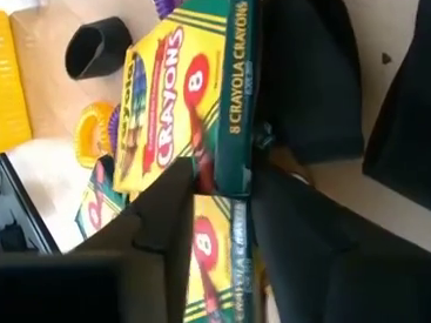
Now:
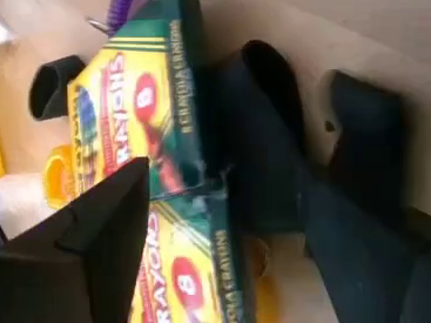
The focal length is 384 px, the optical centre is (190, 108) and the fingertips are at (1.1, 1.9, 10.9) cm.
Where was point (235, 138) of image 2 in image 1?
[287, 71]
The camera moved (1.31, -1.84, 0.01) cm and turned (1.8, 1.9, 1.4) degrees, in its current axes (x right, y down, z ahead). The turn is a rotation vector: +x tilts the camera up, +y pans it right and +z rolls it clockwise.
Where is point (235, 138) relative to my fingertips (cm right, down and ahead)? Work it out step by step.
Match in image 1: (287, 71)
Lens distortion: small
Corrected for the turn = (287, 71) rotated by (-1.8, -1.9, -1.4) degrees = (273, 81)
Parallax in y = 81 − 138 = -57 px
Pixels from centre = 81 − 108 = -27 px
Depth = (focal length × move down − pixels from centre × move ahead) ÷ parallax = (384 × (-1.84) − (-27) × 0.01) ÷ (-57) = (-706.56 − (-0.27)) ÷ (-57) = -706.29 ÷ (-57) = 12.4 cm
Right of the camera = (x − centre x) × depth ÷ focal length = (235 − 190) × 12.4 ÷ 384 = 1.5 cm
Down from the camera = (y − centre y) × depth ÷ focal length = (138 − 108) × 12.4 ÷ 384 = 1.0 cm
From the fingertips = (right, down, depth) − fingertips = (1.5, 1.0, 12.4) − (1.1, 1.9, 10.9) = (0.4, -0.9, 1.5) cm
Would the fingertips close on that exact spot? no
